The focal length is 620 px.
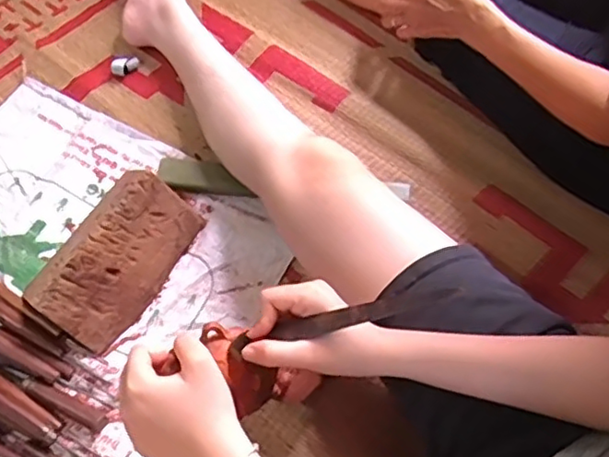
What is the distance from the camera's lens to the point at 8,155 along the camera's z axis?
82.7cm

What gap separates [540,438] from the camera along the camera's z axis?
1.581ft

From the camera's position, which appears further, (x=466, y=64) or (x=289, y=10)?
(x=289, y=10)

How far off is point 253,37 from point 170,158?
22.1 cm

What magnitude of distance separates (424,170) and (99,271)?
428 millimetres

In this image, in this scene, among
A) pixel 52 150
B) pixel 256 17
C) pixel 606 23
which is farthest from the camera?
pixel 256 17

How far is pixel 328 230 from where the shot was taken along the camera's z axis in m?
0.630

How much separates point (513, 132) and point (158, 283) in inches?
19.27

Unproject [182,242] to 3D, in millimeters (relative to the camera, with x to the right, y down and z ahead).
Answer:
(-152, 18, 769)

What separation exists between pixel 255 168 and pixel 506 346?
0.344 meters

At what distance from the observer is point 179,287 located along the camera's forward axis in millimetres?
758

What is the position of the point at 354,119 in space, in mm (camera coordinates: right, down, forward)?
(67, -148, 843)

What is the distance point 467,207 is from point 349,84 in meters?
0.241

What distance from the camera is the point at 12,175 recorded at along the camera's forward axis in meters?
0.817

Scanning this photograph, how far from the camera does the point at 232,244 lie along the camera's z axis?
77.7cm

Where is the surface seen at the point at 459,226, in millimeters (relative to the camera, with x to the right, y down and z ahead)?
(196, -3, 794)

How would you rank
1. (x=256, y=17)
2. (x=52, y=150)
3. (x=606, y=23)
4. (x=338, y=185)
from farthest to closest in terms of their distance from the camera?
(x=256, y=17) → (x=52, y=150) → (x=606, y=23) → (x=338, y=185)

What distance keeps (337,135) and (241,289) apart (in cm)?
25.1

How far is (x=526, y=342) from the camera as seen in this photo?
480 mm

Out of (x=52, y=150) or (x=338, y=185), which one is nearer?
(x=338, y=185)

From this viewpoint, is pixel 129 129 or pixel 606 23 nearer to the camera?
pixel 606 23

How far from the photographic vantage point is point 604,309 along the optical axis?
750mm

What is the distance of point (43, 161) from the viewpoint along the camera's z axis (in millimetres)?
820
